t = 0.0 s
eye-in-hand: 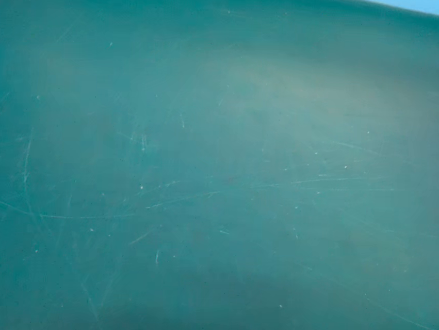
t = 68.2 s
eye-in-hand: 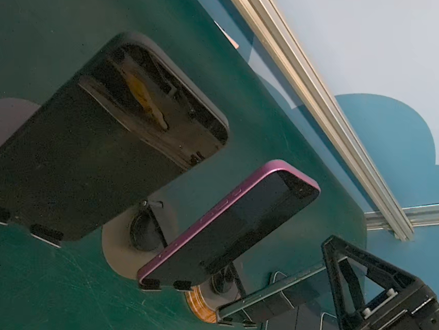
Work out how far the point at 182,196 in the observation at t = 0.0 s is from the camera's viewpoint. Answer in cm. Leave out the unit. 19.9
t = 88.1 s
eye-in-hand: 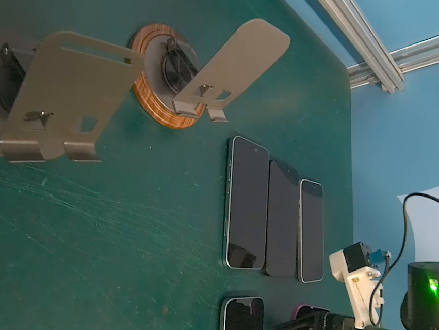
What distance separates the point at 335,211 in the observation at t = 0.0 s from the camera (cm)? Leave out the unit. 19.8
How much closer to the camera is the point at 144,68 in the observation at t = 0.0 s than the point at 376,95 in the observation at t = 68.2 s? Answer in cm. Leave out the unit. 25.0
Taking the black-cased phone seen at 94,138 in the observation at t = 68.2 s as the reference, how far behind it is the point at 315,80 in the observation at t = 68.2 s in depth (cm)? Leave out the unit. 29.0
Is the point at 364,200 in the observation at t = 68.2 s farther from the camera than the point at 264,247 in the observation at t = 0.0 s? yes
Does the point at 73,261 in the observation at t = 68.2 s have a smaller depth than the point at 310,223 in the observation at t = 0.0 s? no
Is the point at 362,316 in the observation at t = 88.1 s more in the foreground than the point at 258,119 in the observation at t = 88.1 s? yes
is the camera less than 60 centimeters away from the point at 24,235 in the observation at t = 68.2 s yes
